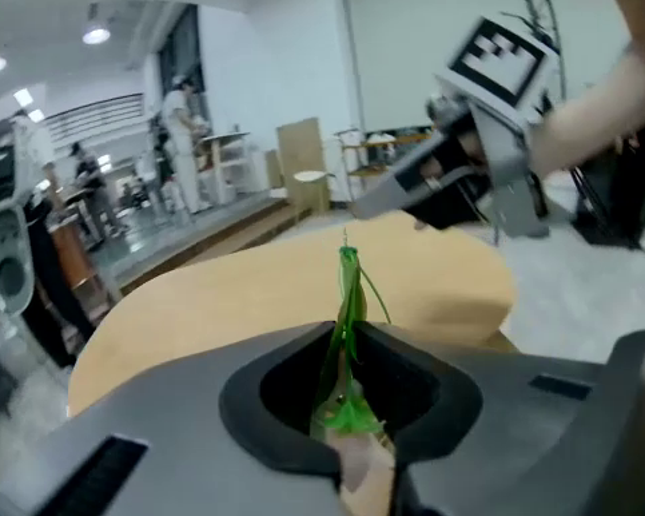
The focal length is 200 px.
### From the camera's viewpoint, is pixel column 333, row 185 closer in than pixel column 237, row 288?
No.

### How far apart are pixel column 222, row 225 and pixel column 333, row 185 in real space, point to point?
1.17 meters.

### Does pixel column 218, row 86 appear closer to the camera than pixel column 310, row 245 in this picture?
No.

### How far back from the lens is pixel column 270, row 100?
1.87 meters.

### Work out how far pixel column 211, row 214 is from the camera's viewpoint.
1.94 meters.

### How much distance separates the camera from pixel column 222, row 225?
1.84 meters.

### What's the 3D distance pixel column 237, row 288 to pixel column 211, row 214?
1.83 meters.

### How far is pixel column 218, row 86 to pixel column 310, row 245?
3.31 meters.

